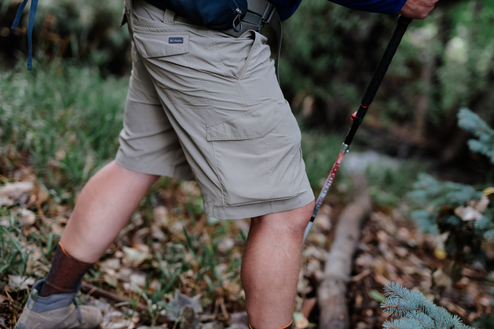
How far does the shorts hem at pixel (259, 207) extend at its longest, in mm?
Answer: Approximately 252 mm.
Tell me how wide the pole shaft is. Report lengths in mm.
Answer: Approximately 17 mm.
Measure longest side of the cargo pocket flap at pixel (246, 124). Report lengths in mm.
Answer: Approximately 174 mm.
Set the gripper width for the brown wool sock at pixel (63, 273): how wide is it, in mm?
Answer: Approximately 89 mm.
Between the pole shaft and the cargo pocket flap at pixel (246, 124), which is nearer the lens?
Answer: The cargo pocket flap.
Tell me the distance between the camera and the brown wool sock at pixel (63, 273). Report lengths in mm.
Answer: Approximately 1059 mm.
